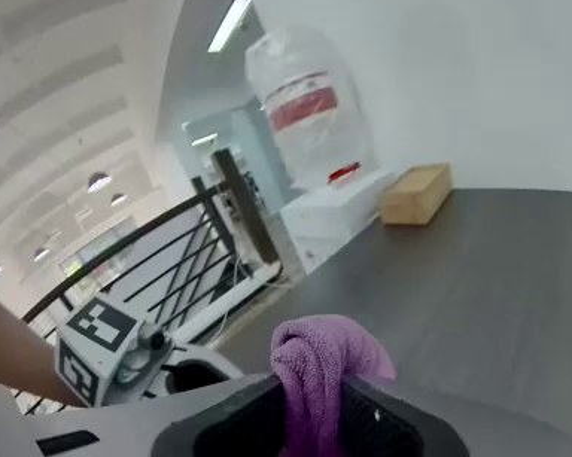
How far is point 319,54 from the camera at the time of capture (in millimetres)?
529

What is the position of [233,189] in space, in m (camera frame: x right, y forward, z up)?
(-0.476, 2.035, 0.352)

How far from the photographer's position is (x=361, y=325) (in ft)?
0.93

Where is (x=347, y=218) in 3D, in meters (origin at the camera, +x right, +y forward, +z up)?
(0.156, 0.560, 0.029)

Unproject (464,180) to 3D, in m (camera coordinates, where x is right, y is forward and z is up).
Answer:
(0.494, 0.525, 0.151)

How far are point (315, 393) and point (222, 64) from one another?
4.24m

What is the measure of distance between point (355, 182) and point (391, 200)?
17.3 cm

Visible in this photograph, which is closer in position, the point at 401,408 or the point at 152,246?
the point at 401,408

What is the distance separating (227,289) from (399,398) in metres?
2.29

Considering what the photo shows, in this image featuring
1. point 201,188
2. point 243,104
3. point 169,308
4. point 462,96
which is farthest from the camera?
point 243,104

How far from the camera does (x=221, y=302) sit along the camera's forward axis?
6.572 feet

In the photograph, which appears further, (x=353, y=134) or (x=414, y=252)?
(x=353, y=134)

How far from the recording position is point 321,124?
1.864ft

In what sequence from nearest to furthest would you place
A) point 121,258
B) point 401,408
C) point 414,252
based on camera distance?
point 401,408 < point 414,252 < point 121,258

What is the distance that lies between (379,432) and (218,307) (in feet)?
6.95

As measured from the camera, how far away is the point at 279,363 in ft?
0.31

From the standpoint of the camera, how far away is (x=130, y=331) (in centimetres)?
17.9

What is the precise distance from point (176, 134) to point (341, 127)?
4160mm

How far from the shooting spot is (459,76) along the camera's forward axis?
1.354ft

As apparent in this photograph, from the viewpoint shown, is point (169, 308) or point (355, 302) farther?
point (169, 308)

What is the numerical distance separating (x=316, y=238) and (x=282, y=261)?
6.193 feet

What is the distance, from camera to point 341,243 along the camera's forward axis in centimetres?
60.2

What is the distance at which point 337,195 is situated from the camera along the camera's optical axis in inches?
23.87
